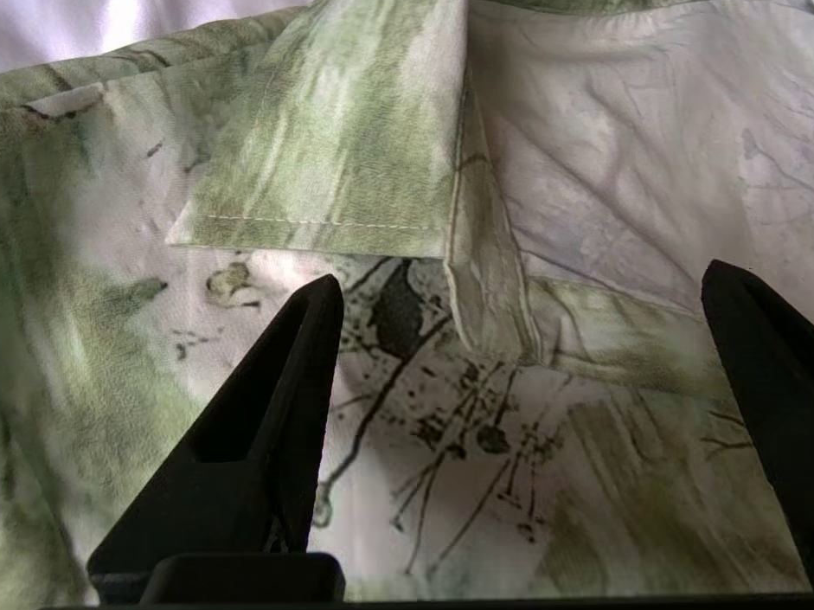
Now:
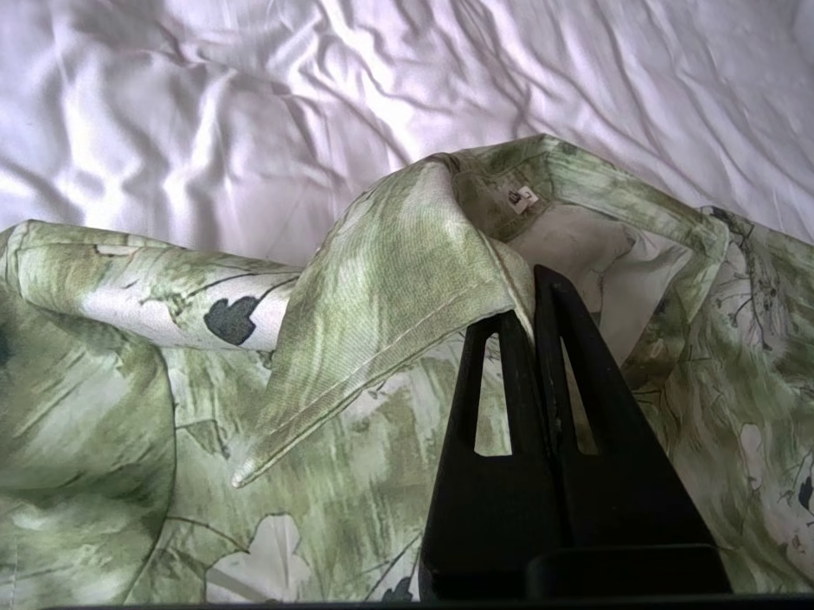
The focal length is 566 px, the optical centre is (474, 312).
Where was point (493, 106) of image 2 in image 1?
out of view
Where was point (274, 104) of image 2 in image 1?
out of view
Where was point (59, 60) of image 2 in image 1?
out of view
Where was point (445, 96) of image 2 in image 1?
out of view
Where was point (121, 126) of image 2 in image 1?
out of view
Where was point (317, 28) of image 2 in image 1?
out of view
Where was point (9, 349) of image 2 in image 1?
out of view
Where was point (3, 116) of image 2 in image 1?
out of view
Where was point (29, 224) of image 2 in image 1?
out of view
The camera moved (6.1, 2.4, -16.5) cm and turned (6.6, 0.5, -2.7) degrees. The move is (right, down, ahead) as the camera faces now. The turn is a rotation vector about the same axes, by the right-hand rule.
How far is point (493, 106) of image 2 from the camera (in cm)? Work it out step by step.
Same point in image 1: out of view, so can't triangulate
Estimated depth: about 41.6 cm
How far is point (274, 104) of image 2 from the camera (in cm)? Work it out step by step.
Same point in image 1: out of view, so can't triangulate
Estimated depth: about 34.9 cm
